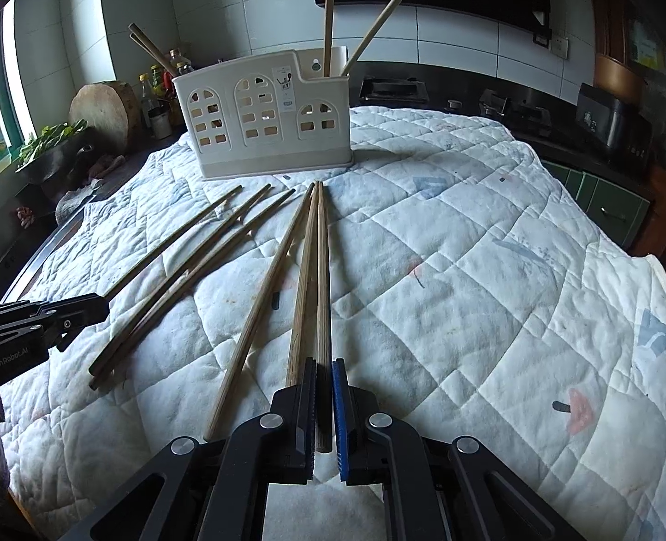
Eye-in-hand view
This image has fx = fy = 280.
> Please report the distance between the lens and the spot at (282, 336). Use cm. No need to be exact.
The z-distance from the camera to the spot at (282, 336) is 15 cm.
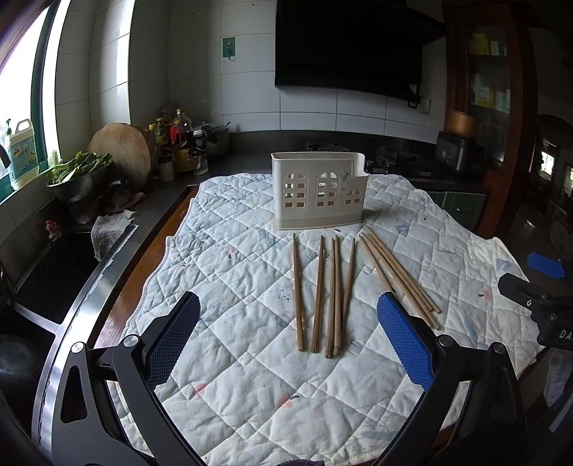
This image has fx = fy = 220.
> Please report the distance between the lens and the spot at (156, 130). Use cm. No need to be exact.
The z-distance from the camera to the spot at (156, 130) is 79 cm.
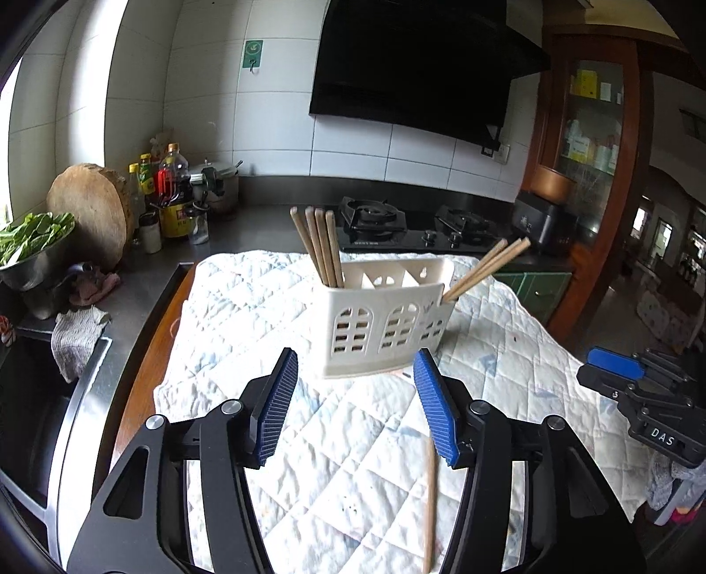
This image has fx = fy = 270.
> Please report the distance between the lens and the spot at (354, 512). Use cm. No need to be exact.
The z-distance from the camera to the spot at (354, 512) is 20 cm.
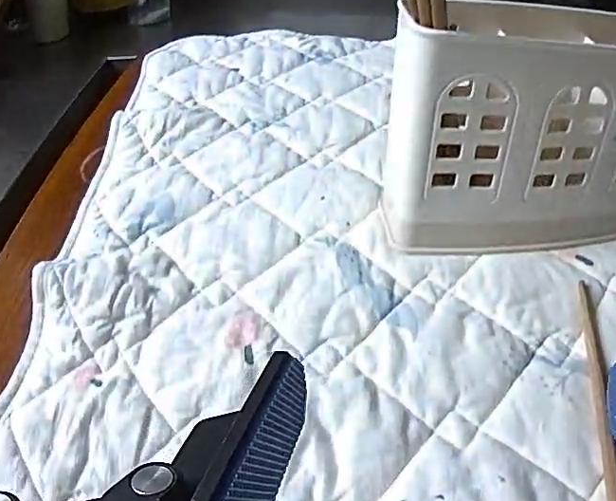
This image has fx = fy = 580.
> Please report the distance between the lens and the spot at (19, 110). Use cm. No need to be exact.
The z-distance from the camera to the spot at (19, 110) is 57 cm.
